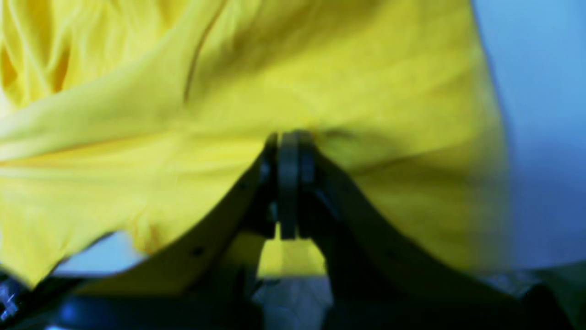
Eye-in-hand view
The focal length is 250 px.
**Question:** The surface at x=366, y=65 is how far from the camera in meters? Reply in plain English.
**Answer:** The surface at x=366, y=65 sits about 0.119m away.

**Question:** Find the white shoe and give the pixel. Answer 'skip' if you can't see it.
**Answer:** skip

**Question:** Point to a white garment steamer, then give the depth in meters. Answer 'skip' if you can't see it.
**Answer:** skip

